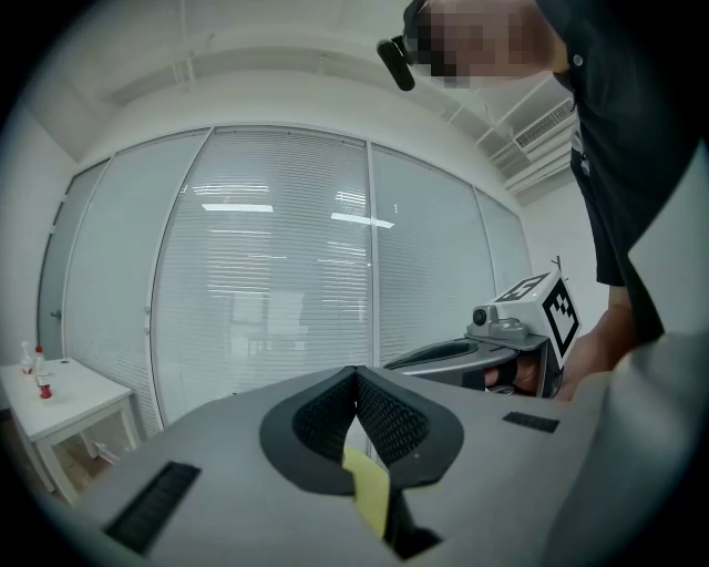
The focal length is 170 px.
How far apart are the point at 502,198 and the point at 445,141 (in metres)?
0.949

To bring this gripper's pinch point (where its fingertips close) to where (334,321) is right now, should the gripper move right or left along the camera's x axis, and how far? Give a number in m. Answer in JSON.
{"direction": "left", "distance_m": 0.107}

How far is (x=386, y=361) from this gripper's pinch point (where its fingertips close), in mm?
752

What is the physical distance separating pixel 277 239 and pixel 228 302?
0.355 meters

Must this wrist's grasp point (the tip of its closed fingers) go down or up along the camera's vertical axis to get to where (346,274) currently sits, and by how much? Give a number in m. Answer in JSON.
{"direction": "up", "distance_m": 0.108}

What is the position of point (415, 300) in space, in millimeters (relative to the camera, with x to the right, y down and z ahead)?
(326, 82, 877)

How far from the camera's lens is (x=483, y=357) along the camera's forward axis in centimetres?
11.4

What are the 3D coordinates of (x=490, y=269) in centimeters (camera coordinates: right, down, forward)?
(108.5, -12.9, 114.0)

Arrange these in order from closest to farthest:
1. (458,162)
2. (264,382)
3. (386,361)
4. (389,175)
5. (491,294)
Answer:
(264,382) < (386,361) < (389,175) < (491,294) < (458,162)

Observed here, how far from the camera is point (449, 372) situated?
111 millimetres

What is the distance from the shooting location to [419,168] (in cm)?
108.8

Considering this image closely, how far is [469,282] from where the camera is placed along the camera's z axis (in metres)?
1.032

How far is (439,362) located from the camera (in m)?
0.125

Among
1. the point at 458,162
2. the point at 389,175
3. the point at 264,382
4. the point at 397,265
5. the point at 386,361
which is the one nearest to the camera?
the point at 264,382

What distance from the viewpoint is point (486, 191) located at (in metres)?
1.379

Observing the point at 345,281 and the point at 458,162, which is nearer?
the point at 345,281

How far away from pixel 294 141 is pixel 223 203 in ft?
1.946

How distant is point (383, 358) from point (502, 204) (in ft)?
6.987

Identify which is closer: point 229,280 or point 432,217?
point 229,280

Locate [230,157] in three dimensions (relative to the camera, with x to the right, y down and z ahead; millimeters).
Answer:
(-728, -747, 697)

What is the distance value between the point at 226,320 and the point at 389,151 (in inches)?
57.63

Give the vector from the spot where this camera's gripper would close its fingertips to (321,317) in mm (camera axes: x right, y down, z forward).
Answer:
(-159, 88, 615)

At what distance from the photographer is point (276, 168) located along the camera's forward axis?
76.7 centimetres

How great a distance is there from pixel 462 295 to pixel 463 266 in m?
0.206

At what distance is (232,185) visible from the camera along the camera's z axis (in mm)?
684

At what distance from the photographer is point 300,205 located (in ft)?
2.543
